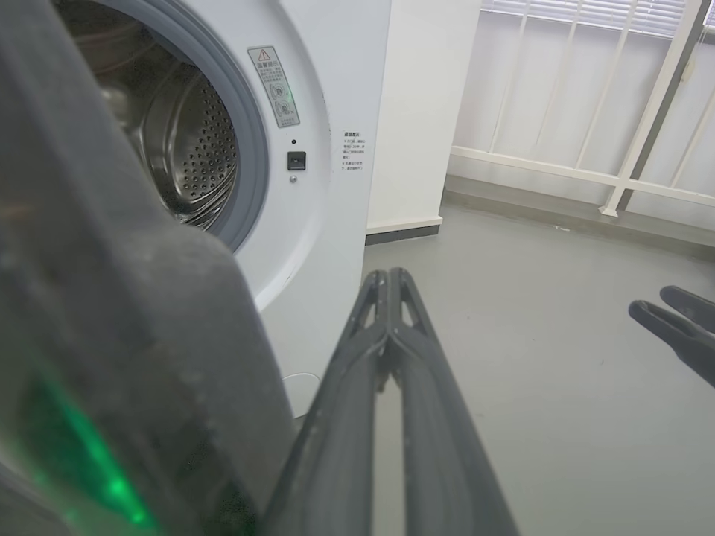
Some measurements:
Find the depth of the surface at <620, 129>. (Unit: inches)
approx. 56.7 in

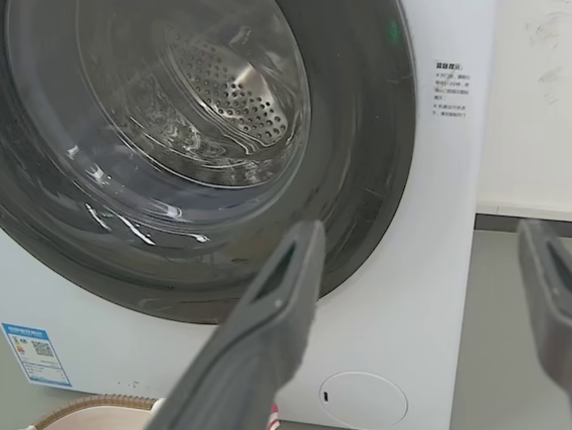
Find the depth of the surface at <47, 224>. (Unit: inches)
approx. 23.4 in

